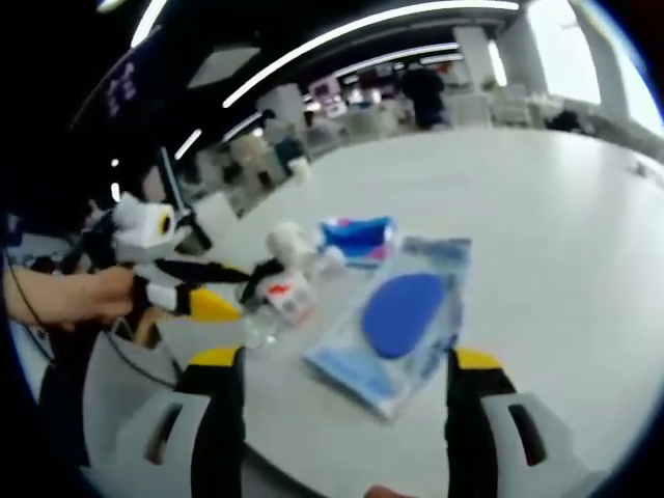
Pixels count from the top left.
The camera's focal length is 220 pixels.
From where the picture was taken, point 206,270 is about 10.2 inches away.
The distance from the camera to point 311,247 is 12.8 inches.
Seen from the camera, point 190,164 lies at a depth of 149.3 inches.
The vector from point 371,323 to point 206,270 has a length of 8.8 inches.
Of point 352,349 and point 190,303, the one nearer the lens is point 190,303.
